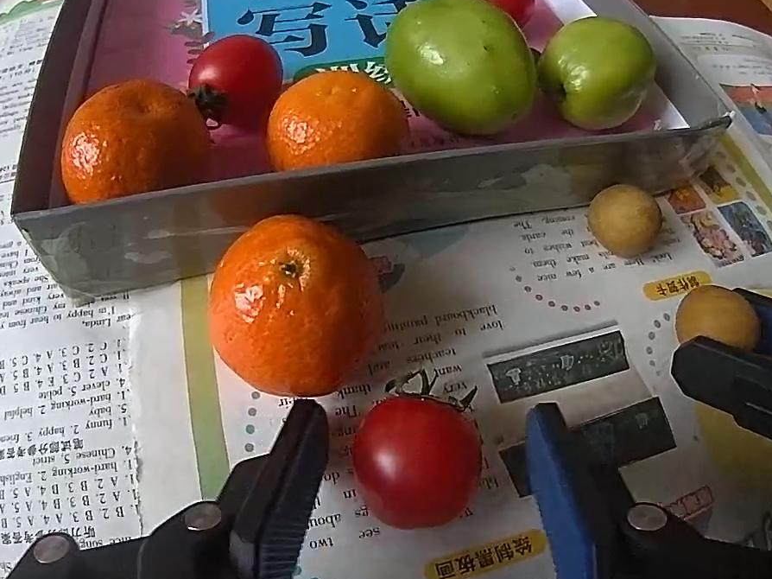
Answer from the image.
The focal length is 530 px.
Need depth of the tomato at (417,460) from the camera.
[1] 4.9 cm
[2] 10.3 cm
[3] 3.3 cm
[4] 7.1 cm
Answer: [2] 10.3 cm
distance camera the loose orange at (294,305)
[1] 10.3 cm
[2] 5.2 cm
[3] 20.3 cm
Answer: [1] 10.3 cm
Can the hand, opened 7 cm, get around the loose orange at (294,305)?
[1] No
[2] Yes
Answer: [2] Yes
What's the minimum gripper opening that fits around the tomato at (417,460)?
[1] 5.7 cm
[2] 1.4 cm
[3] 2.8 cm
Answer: [3] 2.8 cm
